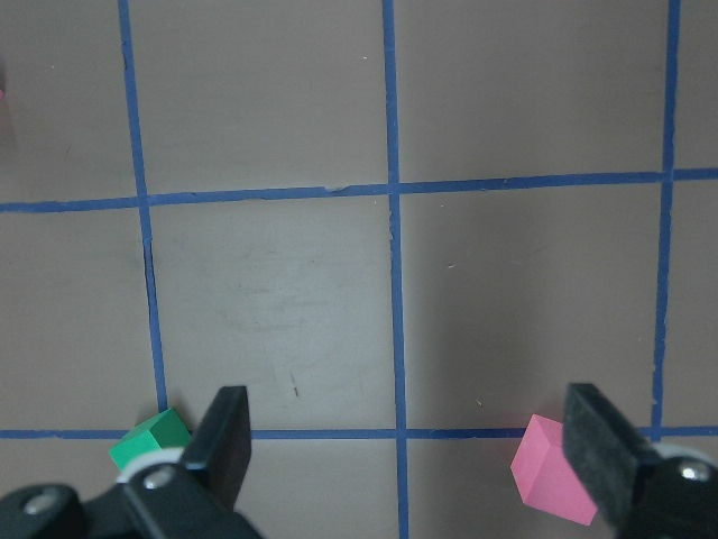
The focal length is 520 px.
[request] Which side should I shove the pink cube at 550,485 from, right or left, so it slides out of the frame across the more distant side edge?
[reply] Right.
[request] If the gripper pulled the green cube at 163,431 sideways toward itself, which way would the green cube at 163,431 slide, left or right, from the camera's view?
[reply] Right.
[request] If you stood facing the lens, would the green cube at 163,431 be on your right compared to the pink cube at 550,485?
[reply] Yes.
